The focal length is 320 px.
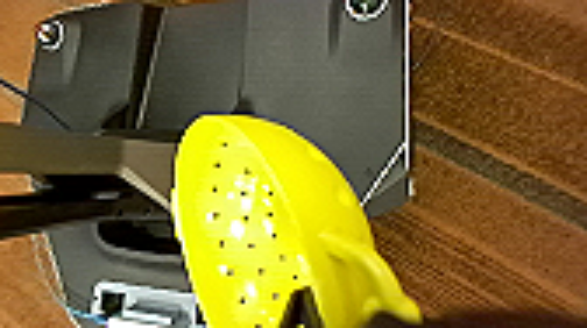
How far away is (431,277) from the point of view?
659mm

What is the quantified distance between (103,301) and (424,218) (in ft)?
1.954

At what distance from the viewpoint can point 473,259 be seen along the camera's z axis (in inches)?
25.28

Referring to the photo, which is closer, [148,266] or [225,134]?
[225,134]

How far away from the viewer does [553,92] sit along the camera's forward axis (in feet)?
2.023

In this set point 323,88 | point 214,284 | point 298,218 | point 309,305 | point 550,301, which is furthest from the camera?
point 550,301

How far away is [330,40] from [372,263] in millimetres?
373

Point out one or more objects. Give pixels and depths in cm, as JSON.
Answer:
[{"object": "yellow perforated bowl-like dish", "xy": [263, 228], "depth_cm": 20.7}]

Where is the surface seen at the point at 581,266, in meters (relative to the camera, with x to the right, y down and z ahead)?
(0.551, 0.197, 0.600)

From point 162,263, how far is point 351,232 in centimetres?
39.0

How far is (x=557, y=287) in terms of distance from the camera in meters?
0.608

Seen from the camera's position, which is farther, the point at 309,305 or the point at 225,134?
the point at 225,134

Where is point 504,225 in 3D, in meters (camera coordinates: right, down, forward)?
(0.424, 0.123, 0.631)

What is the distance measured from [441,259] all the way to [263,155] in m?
0.636

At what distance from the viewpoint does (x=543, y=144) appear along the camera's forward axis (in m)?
0.618

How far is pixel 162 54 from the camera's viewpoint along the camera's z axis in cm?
53.5

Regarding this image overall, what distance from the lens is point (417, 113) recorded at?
67.4 cm

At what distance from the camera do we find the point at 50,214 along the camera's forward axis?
0.810ft
